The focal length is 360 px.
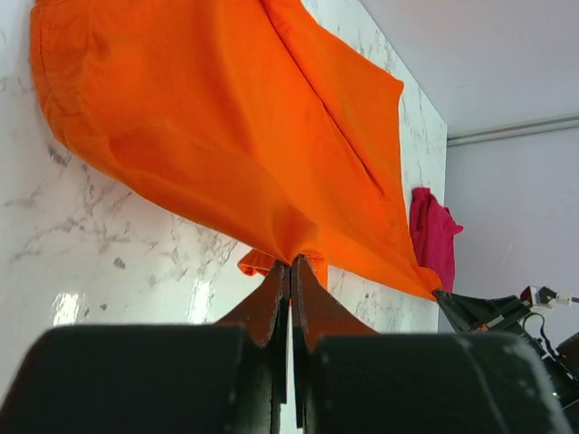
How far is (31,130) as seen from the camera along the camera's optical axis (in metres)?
0.231

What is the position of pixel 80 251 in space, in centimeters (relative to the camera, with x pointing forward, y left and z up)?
(25.2, 15.4, -2.4)

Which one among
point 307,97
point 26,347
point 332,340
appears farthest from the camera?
point 307,97

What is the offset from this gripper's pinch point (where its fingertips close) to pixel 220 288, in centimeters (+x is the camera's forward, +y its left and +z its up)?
(19.6, 7.1, -5.0)

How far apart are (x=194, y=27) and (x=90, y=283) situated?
0.230 m

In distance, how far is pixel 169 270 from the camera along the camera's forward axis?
0.305 metres

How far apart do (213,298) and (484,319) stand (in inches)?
16.64

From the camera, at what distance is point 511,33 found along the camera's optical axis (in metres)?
0.609

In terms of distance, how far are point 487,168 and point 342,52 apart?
0.608m

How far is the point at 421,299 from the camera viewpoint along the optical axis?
748 mm

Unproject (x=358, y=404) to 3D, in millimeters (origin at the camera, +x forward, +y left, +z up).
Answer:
(29, -5, -16)

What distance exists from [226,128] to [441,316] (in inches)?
29.05

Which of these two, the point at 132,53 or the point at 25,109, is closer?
the point at 25,109

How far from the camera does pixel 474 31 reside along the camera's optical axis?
614mm

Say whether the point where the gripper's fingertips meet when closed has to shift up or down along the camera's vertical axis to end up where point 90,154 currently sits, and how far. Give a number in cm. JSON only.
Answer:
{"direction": "up", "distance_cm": 6.0}

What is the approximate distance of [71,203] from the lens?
0.814ft

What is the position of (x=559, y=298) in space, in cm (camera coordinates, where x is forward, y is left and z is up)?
(53.4, -40.3, -12.3)

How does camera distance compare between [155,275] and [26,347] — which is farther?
[155,275]

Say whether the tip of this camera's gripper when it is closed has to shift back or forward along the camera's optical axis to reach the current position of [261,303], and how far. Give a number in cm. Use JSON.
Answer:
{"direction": "back", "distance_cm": 5.6}

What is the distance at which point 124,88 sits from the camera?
0.859 feet

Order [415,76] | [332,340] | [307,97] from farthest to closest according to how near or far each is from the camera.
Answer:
[415,76]
[307,97]
[332,340]

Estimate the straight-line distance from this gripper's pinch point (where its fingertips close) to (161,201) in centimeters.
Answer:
12.4

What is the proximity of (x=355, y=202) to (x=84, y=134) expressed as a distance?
1.149 ft

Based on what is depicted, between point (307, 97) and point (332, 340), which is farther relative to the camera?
point (307, 97)

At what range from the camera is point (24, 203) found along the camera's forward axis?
22.7 centimetres

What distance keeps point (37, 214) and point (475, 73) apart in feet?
2.576

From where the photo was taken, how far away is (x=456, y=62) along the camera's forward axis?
0.699 meters
